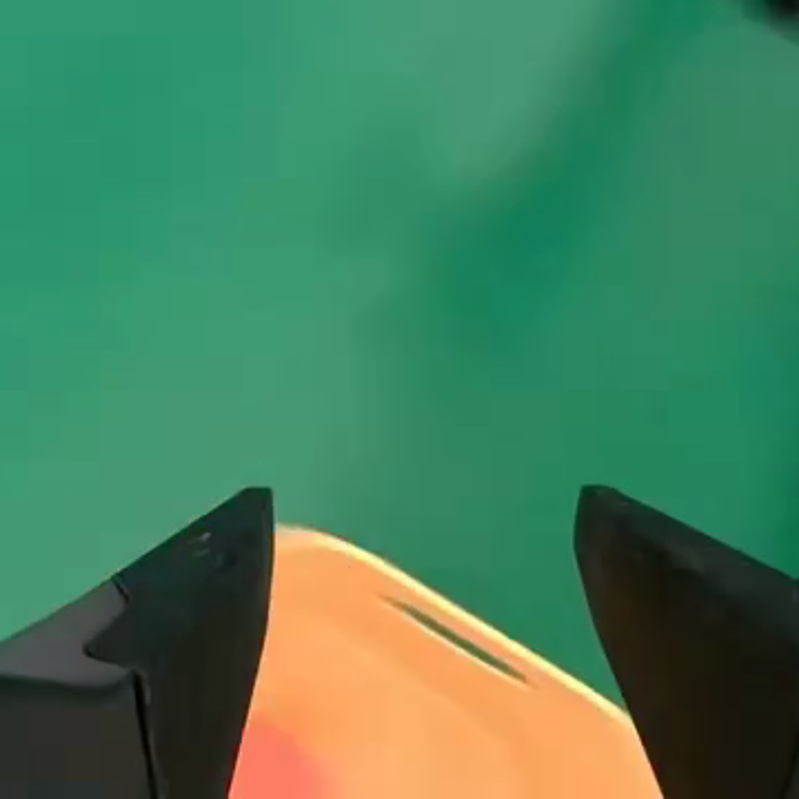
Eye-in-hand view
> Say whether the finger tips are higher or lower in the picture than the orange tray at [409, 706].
higher
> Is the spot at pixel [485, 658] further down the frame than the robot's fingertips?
yes
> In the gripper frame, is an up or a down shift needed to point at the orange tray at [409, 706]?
down
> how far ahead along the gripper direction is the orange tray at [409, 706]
107 mm
